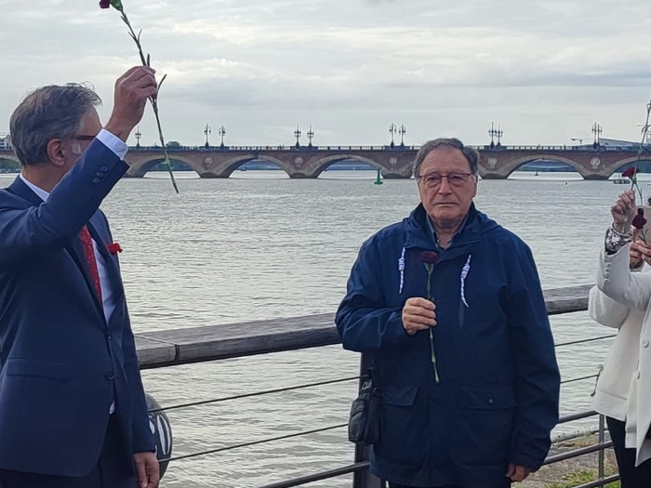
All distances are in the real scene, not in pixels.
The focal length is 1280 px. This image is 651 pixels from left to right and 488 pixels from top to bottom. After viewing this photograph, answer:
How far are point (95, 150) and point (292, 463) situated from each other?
271 inches

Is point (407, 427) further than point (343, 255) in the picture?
No

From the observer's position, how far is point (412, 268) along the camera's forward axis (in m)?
4.28

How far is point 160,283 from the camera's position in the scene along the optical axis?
29.6m

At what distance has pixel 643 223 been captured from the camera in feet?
14.5

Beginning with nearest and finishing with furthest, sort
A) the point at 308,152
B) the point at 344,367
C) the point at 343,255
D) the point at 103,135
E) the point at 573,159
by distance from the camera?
the point at 103,135 → the point at 344,367 → the point at 343,255 → the point at 573,159 → the point at 308,152

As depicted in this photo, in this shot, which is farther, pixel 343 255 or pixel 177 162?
pixel 343 255

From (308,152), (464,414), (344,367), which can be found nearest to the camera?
(464,414)

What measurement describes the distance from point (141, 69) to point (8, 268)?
62 centimetres

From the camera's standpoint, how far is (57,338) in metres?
3.38

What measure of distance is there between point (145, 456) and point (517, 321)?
4.31ft

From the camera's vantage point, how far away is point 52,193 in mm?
3257

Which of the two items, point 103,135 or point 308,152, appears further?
point 308,152

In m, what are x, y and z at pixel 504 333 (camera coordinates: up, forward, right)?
(-0.29, 4.18, 0.59)

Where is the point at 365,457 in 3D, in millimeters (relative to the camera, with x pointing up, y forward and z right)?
(-784, 4682, 146)

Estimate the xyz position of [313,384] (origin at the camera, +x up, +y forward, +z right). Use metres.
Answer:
(-0.51, 4.68, -0.04)

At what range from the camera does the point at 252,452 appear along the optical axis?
424 inches

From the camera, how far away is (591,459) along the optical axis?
8.33m

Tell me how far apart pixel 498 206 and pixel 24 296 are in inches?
2656

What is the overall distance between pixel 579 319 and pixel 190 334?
41.5ft

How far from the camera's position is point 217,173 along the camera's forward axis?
3325 cm

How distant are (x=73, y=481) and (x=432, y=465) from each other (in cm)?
126

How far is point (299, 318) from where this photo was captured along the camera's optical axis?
15.3 ft
